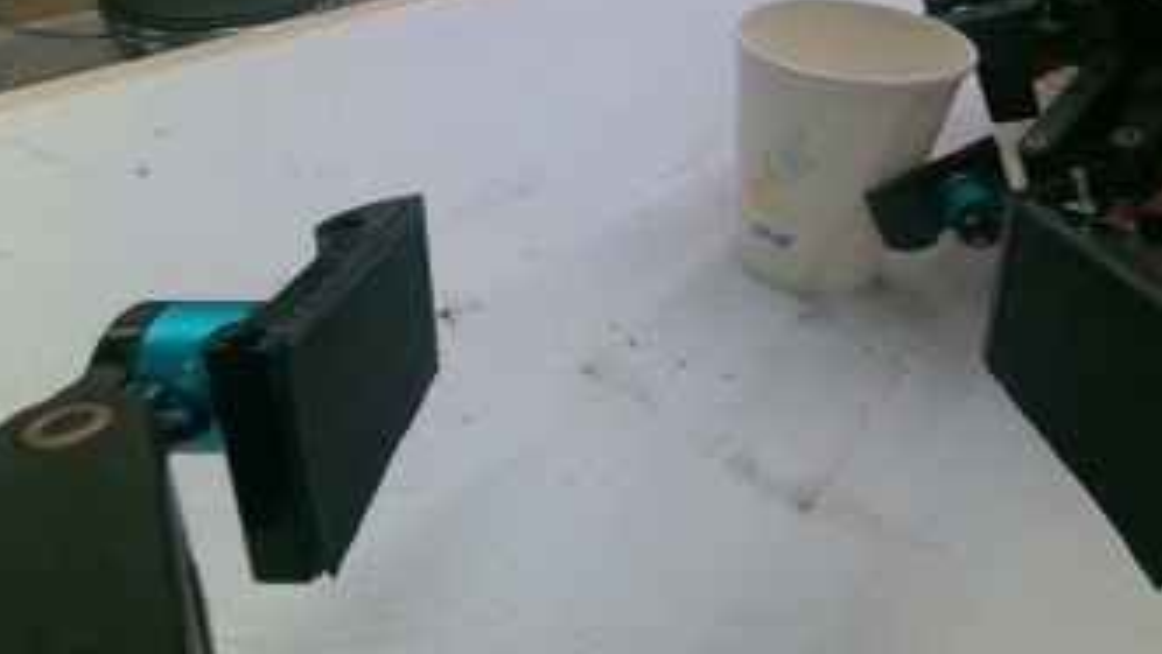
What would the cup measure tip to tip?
Approximately 9.6 centimetres.
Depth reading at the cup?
The cup sits about 25.4 centimetres away.
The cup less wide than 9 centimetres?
yes
